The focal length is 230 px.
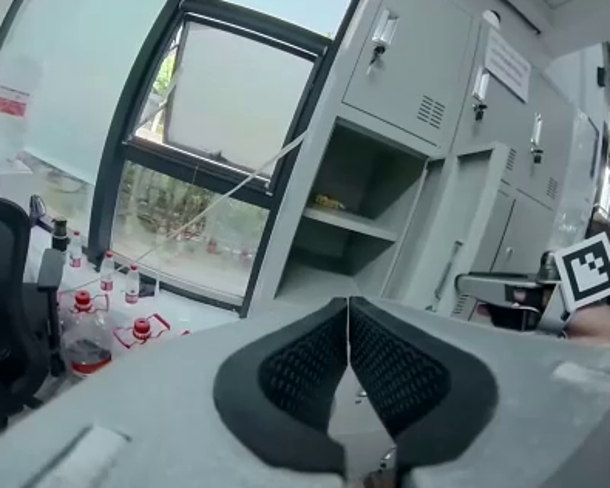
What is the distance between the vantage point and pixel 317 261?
34.75 inches

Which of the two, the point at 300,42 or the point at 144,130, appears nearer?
the point at 300,42

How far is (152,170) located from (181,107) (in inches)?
15.57

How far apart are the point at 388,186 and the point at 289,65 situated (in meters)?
0.94

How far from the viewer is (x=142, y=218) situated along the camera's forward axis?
1.29 metres

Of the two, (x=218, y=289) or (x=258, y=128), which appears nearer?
(x=258, y=128)

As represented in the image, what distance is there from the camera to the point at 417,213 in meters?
0.50

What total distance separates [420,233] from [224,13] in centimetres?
139.5

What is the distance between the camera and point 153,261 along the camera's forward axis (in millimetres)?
1358

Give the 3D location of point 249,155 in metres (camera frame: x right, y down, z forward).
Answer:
(-0.327, -0.485, 1.256)

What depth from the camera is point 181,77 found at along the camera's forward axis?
1083mm

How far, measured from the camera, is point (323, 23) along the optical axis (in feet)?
3.05

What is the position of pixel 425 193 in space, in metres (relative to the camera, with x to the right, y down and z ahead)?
(0.276, -0.108, 0.480)

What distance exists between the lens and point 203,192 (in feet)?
4.05

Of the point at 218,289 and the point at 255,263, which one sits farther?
the point at 218,289

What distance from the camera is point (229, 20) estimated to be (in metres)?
0.87

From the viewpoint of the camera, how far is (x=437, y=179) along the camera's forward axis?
0.44 m

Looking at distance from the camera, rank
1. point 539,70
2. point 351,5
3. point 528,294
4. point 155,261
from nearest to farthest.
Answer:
point 528,294
point 539,70
point 351,5
point 155,261

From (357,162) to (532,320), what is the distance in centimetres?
77.8

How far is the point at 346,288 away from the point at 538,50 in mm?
1946

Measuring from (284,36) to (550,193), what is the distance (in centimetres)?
139.2

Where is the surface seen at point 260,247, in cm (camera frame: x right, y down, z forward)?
(-22.7, 2.2, 121.7)

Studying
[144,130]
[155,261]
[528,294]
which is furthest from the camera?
[155,261]
